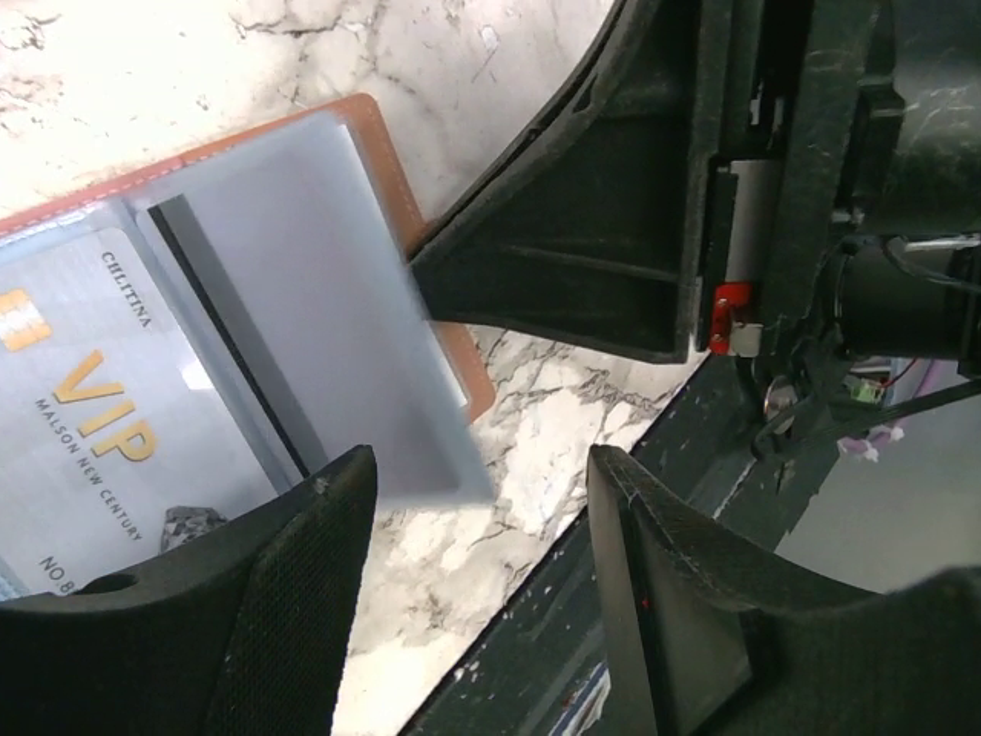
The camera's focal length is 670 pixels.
(1) How far to the side of the end effector does the silver VIP card at 49,407 lie? Answer in meters.
Solution: Close to 0.092 metres left.
